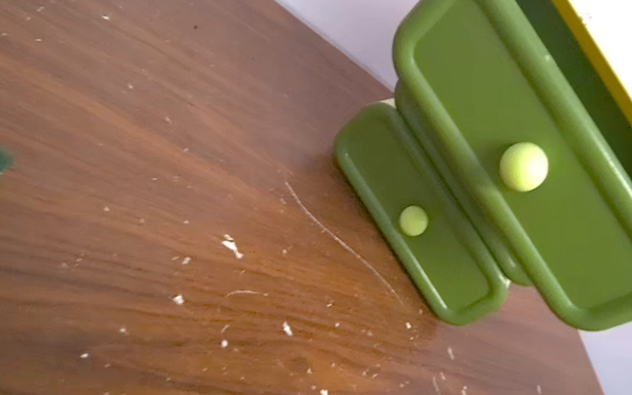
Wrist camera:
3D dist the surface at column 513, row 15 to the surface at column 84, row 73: 25.1cm.
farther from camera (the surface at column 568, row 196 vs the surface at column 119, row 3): The surface at column 119, row 3.
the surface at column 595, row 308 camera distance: 25.1cm.
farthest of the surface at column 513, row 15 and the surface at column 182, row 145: The surface at column 182, row 145.
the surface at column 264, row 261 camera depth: 32.6cm.
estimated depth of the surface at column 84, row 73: 31.0cm.
